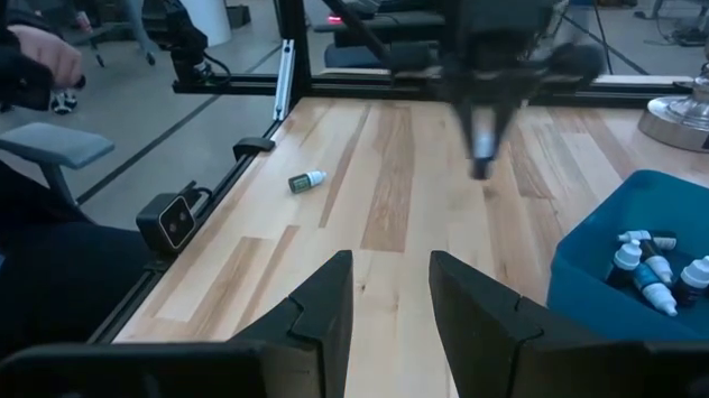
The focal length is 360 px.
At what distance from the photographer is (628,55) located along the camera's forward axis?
331.1 centimetres

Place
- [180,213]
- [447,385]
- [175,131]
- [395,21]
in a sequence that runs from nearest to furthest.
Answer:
[447,385]
[180,213]
[395,21]
[175,131]

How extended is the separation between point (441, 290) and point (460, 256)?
11.30 inches

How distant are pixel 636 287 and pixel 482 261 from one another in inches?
5.11

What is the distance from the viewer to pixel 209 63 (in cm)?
78.0

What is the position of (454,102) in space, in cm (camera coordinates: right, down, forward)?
(9.5, -9.1, 34.6)

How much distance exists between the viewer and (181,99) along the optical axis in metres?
3.00

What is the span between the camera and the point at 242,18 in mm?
4452

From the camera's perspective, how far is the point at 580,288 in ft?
0.89

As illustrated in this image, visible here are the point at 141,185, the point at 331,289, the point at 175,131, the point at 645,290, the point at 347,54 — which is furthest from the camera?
the point at 175,131

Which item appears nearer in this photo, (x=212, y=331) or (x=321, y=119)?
(x=212, y=331)

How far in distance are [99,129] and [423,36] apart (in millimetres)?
2526

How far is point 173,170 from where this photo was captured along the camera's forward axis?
2.09 metres

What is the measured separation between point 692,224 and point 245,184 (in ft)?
1.61

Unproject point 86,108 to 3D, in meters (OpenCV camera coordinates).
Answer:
(-2.153, -0.731, 2.926)

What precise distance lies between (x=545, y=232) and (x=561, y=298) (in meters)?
0.12

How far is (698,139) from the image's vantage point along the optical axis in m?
0.50

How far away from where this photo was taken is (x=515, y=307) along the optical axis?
69 mm

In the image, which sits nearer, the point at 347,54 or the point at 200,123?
the point at 347,54

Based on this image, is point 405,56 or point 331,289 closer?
point 331,289

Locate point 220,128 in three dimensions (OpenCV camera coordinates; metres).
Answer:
(-0.922, -0.486, 2.516)

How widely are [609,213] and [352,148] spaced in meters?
0.34

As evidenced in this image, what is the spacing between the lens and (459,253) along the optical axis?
0.37 meters
